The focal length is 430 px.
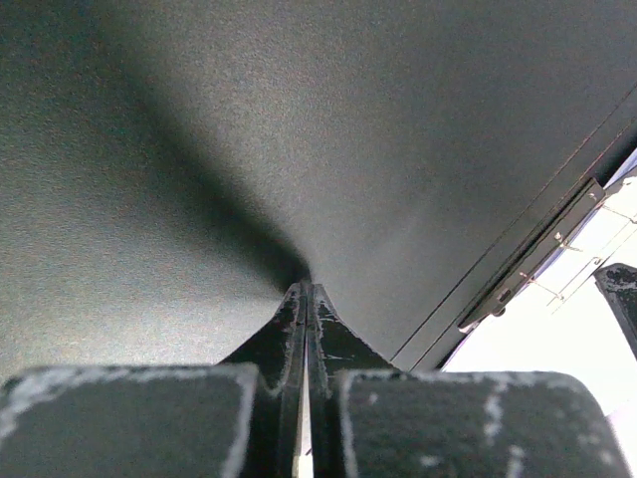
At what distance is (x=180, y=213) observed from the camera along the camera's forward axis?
0.111 meters

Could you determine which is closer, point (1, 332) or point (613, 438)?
point (613, 438)

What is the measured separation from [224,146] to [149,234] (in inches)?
1.18

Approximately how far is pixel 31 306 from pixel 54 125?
0.158ft

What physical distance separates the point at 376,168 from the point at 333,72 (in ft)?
0.119

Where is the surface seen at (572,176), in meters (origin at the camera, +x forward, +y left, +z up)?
(0.201, -0.119, 0.029)

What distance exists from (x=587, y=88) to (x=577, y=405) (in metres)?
0.176

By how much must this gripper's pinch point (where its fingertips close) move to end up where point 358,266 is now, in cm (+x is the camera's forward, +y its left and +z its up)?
(1.0, -1.9, 0.9)

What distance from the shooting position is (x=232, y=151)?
0.108m

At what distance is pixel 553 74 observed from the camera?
15.3cm

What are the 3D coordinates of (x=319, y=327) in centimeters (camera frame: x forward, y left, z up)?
(10.2, 0.0, -2.1)

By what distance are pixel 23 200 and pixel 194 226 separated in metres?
0.039

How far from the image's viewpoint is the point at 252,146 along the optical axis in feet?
0.362

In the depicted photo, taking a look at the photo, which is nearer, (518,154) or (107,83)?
(107,83)

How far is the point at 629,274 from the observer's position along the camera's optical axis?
191 millimetres

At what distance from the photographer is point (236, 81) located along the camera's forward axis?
3.90 inches

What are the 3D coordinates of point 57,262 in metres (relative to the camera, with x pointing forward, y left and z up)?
(0.103, 0.064, -0.006)

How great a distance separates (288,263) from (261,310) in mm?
20

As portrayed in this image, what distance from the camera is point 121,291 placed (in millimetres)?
116

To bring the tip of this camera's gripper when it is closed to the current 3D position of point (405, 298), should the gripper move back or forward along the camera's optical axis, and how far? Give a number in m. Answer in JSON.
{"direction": "forward", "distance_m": 0.040}

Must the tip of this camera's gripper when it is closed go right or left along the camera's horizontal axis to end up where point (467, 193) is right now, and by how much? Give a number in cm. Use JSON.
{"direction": "right", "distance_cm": 6.2}

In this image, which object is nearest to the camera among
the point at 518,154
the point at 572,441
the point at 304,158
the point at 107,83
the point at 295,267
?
the point at 572,441

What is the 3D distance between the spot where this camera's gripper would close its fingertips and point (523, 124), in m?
0.102

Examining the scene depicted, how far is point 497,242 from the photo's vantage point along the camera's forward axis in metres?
0.200

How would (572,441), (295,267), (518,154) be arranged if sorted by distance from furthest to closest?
(518,154), (295,267), (572,441)

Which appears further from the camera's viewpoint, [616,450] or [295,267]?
[295,267]

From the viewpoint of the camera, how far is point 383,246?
160mm
